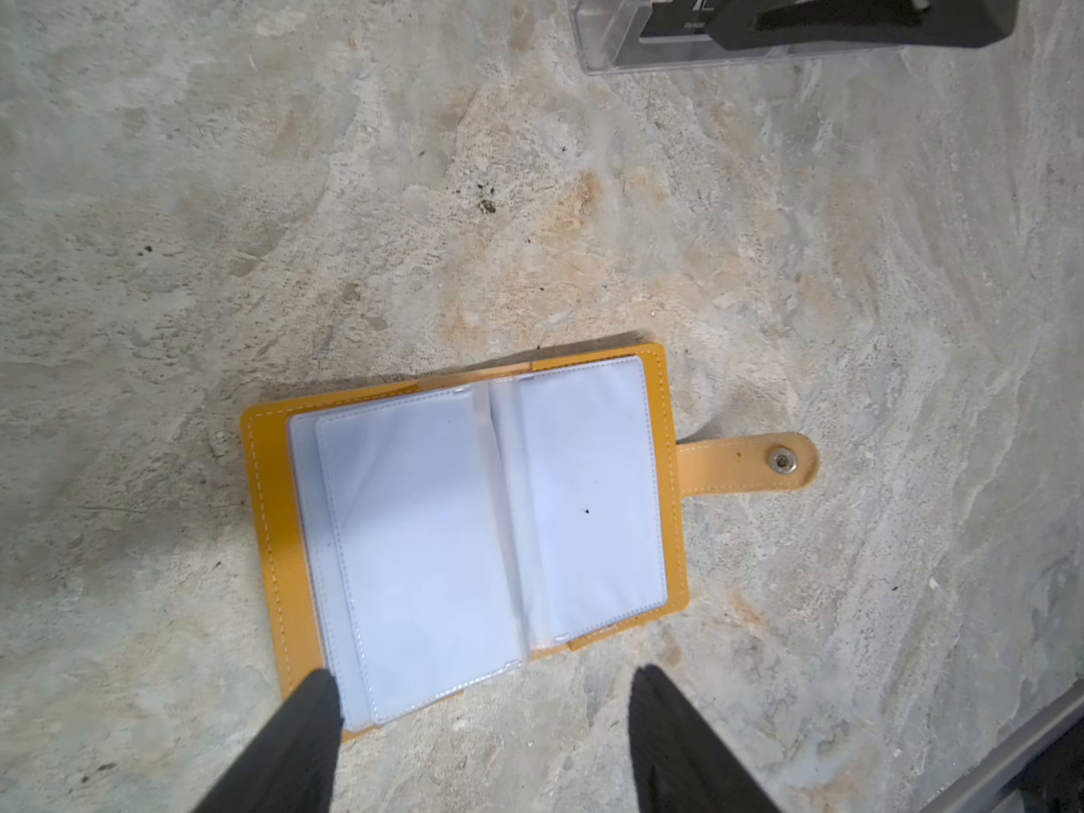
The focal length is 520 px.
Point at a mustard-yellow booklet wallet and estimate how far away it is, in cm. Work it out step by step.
Location: (470, 529)
Edge pixels: (515, 365), (562, 648)
Apparent size = sqrt((562 - 515)^2 + (648 - 365)^2) = 287 px
Actual size: about 9.8 cm
Depth = focal length * actual size / apparent size = 520 * 9.8 / 287 = 17.8 cm
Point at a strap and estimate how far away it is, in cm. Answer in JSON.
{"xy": [728, 465], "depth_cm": 20.9}
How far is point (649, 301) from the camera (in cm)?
21.3
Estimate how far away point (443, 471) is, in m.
0.18
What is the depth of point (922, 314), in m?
0.27
